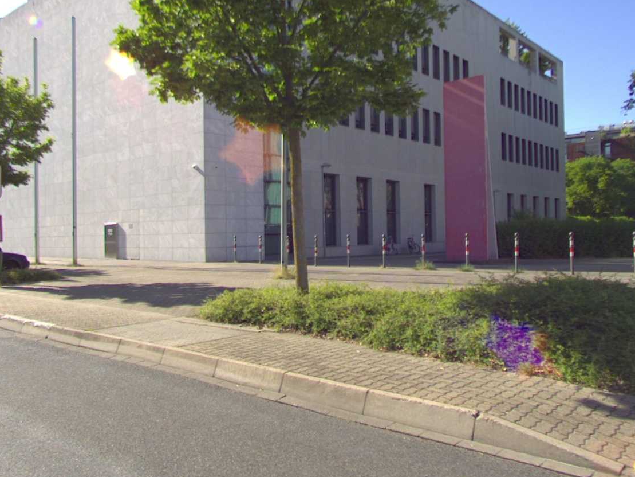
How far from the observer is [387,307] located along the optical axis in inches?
289

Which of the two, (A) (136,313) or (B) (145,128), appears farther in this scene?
(B) (145,128)

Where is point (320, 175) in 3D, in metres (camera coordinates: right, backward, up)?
(0.18, -29.65, 3.21)

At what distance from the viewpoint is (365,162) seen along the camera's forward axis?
32.6 meters

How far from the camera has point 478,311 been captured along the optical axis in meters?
6.45

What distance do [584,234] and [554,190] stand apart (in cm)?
2973

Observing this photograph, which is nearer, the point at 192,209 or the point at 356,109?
the point at 356,109

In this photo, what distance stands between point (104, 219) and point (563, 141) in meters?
48.7

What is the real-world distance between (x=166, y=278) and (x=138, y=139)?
11.9 m

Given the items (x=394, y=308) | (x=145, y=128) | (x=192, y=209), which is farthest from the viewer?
(x=145, y=128)

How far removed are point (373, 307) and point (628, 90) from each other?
4912 centimetres

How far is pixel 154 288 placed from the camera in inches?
570

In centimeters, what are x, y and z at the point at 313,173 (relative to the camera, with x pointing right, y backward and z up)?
(-21, -2916, 324)

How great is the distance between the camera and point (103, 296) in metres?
13.0

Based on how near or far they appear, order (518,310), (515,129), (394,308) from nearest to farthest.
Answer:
(518,310), (394,308), (515,129)

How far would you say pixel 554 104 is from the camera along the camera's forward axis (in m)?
58.0

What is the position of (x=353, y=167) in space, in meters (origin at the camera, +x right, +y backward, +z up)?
(2.03, -31.82, 3.83)

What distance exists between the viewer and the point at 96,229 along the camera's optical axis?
97.2 feet

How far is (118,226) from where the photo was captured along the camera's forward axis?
92.7 ft

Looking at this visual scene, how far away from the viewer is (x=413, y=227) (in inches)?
1441

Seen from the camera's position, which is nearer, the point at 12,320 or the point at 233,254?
the point at 12,320

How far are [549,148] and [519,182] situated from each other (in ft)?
30.0

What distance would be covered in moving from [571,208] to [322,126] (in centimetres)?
7044
